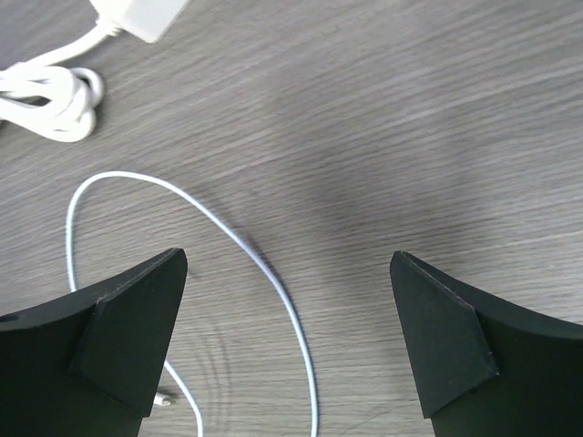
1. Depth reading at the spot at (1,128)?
278 millimeters.
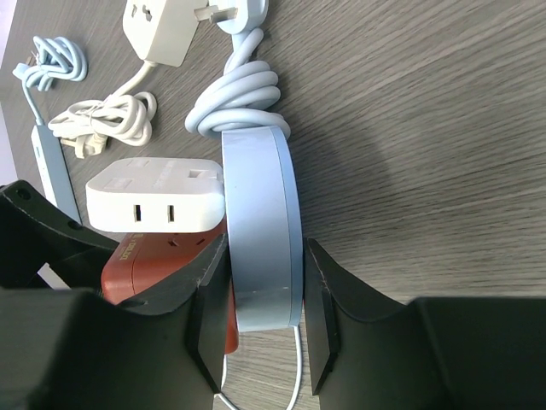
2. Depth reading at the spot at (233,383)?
284 millimeters.
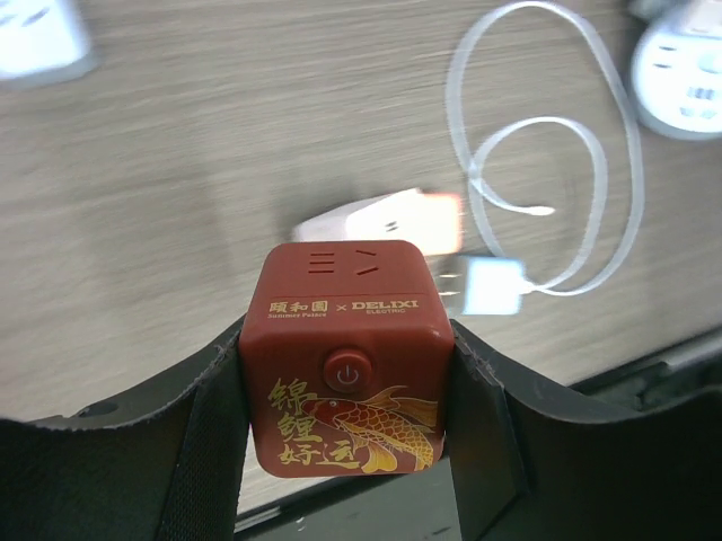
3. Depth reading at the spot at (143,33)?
249 millimeters.
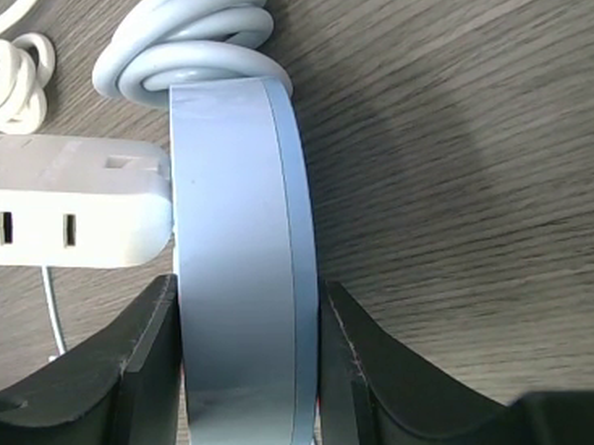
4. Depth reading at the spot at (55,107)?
306 millimeters.
